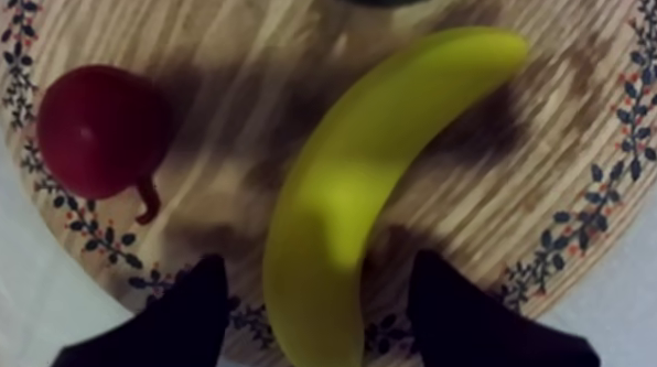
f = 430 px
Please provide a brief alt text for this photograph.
Gripper above a banana and a red object
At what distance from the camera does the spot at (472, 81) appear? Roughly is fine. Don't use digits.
one hundred thirty-nine millimetres
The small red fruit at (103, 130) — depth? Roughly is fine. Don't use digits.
one hundred thirty-two millimetres
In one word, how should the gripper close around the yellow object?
Gently
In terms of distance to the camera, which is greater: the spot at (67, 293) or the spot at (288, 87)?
the spot at (67, 293)
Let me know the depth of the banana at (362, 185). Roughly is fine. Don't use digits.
one hundred forty-one millimetres
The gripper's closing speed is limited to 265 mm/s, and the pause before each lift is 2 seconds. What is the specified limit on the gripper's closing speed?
265 mm/s
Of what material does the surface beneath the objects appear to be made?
The surface appears to be made of wood or to have a wood-grain finish.
